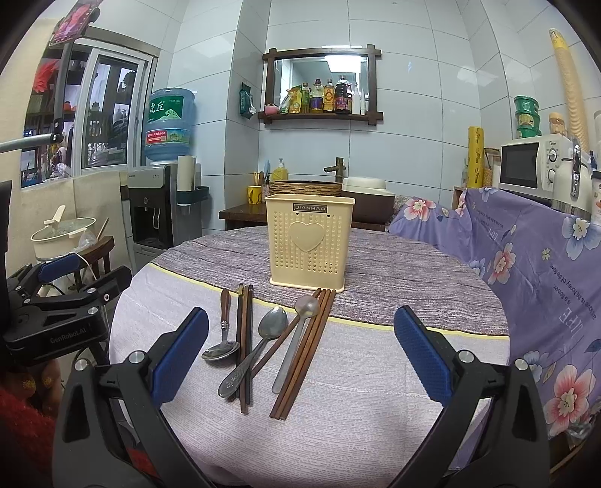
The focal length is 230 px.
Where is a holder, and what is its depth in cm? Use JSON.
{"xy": [310, 244], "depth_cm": 36.9}
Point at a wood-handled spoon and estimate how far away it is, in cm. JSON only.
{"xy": [222, 334], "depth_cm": 26.9}
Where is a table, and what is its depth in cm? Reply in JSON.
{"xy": [357, 432], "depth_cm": 14.1}
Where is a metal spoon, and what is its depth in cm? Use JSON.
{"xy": [259, 345], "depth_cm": 24.7}
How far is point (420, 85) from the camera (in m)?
1.048
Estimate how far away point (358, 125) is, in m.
1.239
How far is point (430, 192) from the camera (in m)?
1.239
